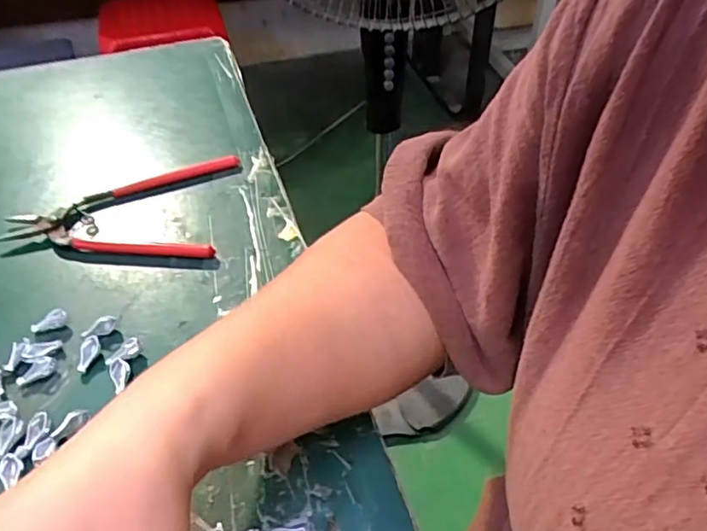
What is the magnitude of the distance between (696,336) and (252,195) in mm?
331

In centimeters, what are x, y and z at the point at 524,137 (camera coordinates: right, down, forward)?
(6.7, -5.0, 23.4)

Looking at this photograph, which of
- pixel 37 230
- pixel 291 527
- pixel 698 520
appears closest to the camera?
pixel 698 520

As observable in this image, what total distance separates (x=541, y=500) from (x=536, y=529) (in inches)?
0.43

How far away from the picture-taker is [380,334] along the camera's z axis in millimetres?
277

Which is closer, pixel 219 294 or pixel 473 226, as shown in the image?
pixel 473 226

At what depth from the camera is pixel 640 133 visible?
0.19 m

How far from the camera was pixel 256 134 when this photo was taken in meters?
0.50

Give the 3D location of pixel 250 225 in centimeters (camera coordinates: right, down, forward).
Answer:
(-7.3, -2.8, 42.3)

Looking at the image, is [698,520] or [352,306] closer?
[698,520]

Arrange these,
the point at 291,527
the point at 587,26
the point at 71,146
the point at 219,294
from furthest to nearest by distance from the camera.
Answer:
the point at 71,146
the point at 219,294
the point at 291,527
the point at 587,26

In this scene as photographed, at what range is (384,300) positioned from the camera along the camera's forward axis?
0.932 ft

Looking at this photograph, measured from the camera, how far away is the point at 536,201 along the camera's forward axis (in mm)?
236

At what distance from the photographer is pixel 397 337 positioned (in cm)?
28.4

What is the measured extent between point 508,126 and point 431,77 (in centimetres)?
198.3

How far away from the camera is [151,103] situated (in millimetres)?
550

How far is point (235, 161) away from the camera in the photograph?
464 millimetres

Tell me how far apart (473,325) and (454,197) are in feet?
0.20

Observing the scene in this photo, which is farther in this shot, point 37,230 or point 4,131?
point 4,131

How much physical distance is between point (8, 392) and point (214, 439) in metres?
0.17

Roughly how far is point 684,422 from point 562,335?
5.9 centimetres

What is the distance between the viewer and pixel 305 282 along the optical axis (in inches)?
11.19

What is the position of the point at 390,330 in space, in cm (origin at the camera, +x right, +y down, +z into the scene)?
(1.7, 3.1, 28.0)
